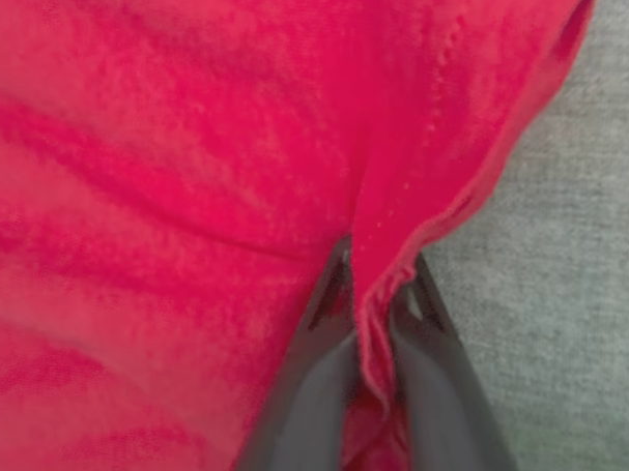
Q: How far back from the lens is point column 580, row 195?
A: 8.1 centimetres.
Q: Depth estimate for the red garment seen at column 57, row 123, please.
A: 10.7 centimetres.
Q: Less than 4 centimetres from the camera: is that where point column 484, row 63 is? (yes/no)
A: No.
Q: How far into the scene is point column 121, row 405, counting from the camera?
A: 12.7 centimetres.
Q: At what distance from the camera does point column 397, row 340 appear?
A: 7.9 centimetres.
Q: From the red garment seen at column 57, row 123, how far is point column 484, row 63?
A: 8.5 centimetres.
